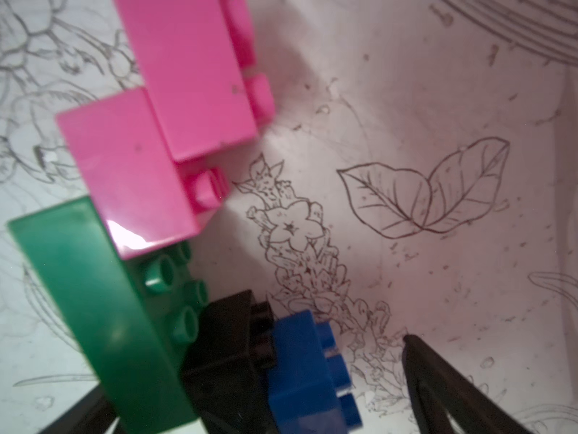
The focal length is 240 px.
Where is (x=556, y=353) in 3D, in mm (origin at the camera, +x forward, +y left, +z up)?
(121, -129, -61)

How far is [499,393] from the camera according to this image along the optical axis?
0.405 feet

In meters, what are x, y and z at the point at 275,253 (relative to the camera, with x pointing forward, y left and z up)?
(0.093, 0.005, -0.013)

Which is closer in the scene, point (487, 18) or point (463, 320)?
point (487, 18)

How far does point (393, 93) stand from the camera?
0.09 metres

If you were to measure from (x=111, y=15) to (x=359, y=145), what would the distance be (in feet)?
0.28

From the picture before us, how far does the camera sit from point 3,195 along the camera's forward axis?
0.08 metres

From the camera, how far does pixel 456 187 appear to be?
0.10 meters

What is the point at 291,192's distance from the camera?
89 mm

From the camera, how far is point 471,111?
0.293ft

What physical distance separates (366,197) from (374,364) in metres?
0.07

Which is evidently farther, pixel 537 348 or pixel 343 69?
pixel 537 348

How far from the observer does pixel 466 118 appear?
9.0 centimetres

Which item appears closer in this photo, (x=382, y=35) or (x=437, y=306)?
(x=382, y=35)

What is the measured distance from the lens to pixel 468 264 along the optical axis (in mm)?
104

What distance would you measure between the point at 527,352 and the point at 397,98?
0.13 m

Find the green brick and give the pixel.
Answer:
(93, 300)

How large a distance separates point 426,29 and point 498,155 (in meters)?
0.05
